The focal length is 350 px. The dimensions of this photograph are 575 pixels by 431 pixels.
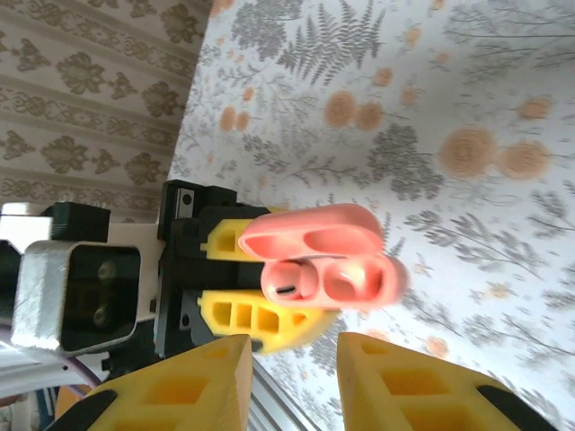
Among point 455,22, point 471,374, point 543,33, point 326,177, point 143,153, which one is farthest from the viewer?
point 143,153

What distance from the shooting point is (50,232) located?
0.143 m

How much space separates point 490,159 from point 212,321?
239 mm

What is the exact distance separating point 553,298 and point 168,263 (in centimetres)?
25.1

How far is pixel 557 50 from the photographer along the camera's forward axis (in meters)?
0.246

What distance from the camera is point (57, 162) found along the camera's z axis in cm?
60.2

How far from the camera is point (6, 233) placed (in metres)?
0.151

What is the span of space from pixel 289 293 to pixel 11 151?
623 mm

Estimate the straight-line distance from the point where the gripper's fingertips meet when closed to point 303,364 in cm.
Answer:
32.3

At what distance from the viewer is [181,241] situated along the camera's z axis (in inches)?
7.01

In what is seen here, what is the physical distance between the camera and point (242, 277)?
0.203 m

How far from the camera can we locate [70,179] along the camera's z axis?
62.5cm

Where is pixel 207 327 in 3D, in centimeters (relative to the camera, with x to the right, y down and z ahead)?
(-3.9, 5.3, 16.5)

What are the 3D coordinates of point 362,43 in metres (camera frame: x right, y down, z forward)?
(0.076, -0.181, 0.367)

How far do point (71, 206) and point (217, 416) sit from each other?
0.120 metres

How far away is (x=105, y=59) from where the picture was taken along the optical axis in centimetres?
59.1

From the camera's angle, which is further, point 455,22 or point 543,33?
point 455,22

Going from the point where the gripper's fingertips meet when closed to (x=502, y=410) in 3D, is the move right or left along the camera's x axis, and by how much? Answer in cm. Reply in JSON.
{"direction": "right", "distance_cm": 3.3}

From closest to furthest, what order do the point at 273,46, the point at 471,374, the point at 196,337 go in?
the point at 471,374
the point at 196,337
the point at 273,46

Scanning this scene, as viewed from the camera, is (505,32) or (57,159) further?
(57,159)

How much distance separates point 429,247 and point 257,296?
0.194m

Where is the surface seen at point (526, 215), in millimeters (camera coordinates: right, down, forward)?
(171, 1, 251)

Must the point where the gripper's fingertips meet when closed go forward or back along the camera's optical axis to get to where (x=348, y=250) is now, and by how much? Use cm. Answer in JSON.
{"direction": "forward", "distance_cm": 3.7}

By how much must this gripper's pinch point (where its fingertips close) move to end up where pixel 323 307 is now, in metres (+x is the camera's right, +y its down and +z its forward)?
(0.012, 0.001, 0.048)

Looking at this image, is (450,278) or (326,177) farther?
(326,177)

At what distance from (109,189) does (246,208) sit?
60.5cm

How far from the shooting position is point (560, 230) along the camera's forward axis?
0.777ft
